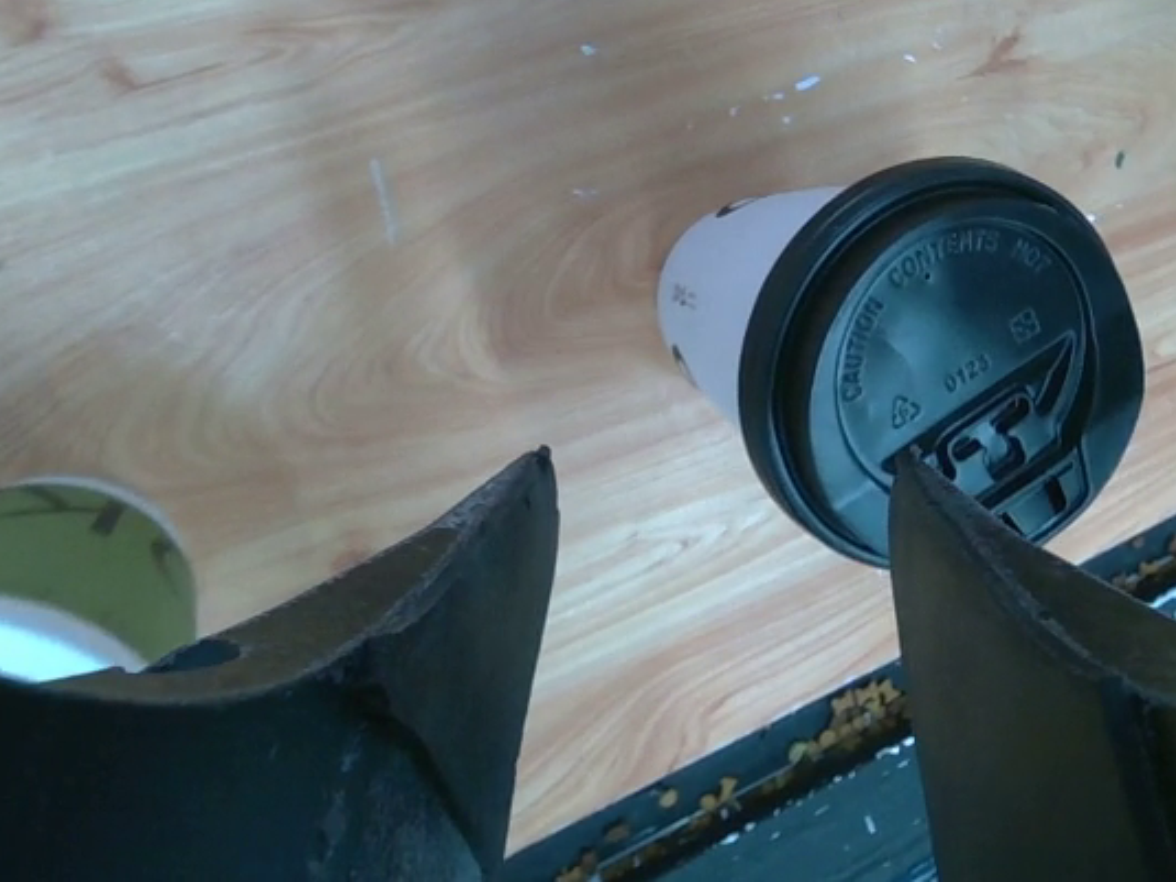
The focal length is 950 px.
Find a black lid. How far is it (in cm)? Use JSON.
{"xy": [944, 342], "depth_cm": 19.1}
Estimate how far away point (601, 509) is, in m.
0.30
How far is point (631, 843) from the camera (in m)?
0.35
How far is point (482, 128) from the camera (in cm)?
26.3
